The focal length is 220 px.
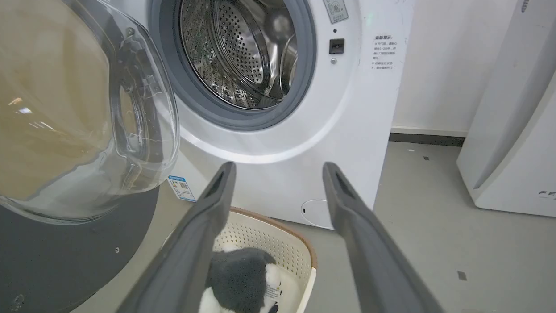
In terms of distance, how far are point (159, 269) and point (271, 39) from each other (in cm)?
77.9

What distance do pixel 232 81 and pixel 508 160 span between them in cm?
81.4

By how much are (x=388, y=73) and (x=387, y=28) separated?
0.060 m

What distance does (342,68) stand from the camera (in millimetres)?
356

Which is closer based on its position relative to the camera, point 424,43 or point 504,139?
point 504,139

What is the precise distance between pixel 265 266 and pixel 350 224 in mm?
404

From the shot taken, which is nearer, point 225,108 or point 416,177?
point 225,108

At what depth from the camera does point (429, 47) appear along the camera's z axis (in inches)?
27.14

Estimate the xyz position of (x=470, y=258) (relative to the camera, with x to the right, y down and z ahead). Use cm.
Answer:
(46.5, 24.6, 51.6)

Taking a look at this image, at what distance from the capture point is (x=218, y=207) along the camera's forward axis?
85 millimetres

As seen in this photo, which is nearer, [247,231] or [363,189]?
[363,189]

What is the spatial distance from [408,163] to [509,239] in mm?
354

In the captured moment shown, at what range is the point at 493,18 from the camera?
59.3 cm

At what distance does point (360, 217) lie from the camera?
0.076m

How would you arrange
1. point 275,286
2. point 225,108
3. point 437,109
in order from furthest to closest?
point 437,109 → point 225,108 → point 275,286

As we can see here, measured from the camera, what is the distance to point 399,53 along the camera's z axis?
30.4cm

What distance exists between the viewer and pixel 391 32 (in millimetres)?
293

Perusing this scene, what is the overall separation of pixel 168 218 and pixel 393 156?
852 millimetres

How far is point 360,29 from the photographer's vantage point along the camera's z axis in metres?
0.309

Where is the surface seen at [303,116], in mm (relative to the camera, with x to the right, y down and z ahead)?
(50, -80, 433)

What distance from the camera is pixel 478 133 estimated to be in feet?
2.027

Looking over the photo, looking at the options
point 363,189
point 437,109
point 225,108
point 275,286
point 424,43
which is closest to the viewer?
point 275,286

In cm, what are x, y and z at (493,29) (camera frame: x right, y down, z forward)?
(62.7, -36.9, 60.8)
